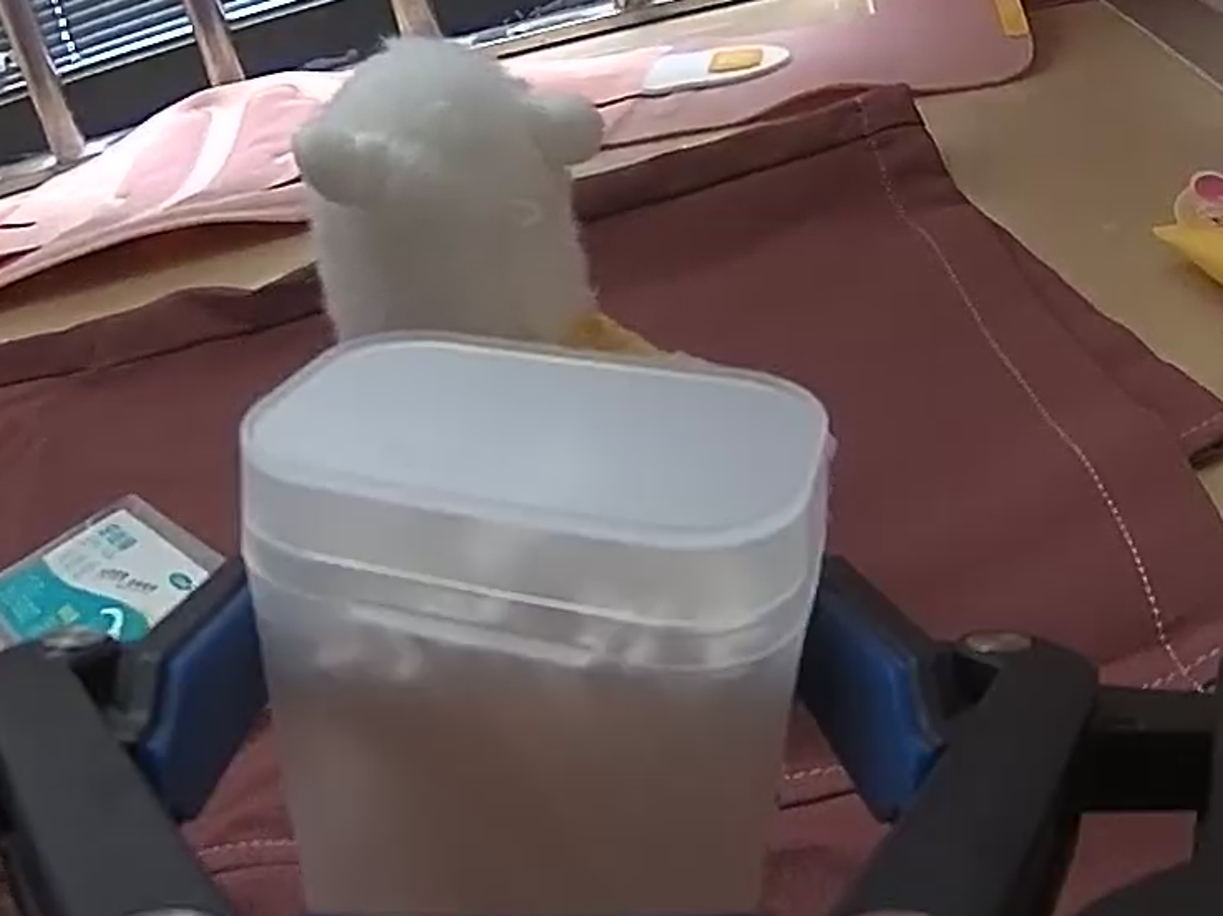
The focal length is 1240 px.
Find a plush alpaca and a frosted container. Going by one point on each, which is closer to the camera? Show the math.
Plush alpaca: at (440, 173), depth: about 22.8 cm
Frosted container: at (533, 578), depth: about 10.7 cm
Depths: 10.7 < 22.8
Closer to the camera: frosted container
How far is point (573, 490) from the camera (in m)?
0.110
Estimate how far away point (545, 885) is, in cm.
11.9
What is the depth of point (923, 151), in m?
0.397
